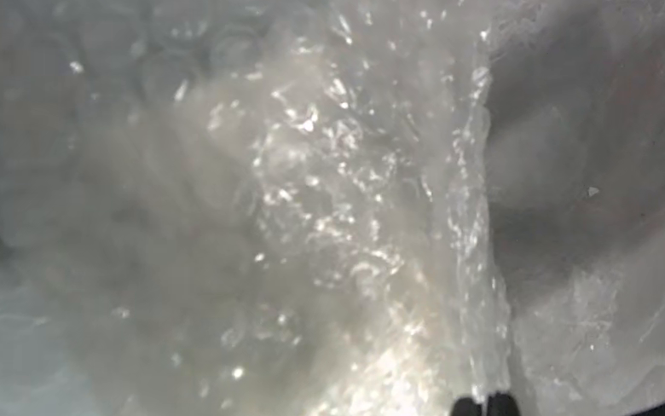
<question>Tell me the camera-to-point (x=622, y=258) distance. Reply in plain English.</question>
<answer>About 228 mm from the camera.</answer>
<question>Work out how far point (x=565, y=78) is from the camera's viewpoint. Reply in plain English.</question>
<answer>203 mm.</answer>
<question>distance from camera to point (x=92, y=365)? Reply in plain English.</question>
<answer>It's 166 mm away.</answer>
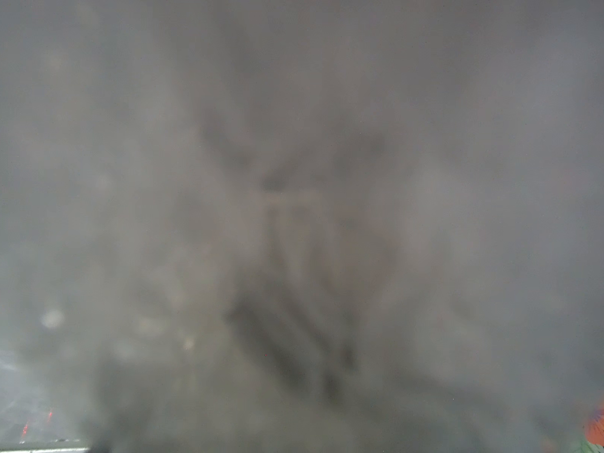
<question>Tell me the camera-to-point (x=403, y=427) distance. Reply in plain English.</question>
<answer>About 106 mm from the camera.</answer>
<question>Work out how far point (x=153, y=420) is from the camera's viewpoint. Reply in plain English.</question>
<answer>143 mm.</answer>
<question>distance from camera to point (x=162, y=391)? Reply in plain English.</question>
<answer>It's 93 mm away.</answer>
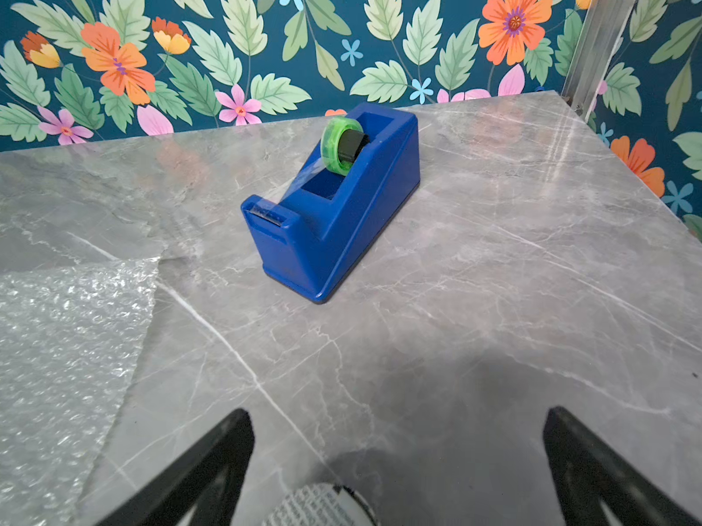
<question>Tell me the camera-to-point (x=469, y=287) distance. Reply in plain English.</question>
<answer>About 203 mm from the camera.</answer>
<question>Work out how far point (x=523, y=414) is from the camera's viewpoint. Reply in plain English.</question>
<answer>151 mm.</answer>
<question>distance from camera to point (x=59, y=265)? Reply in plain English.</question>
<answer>It's 298 mm away.</answer>
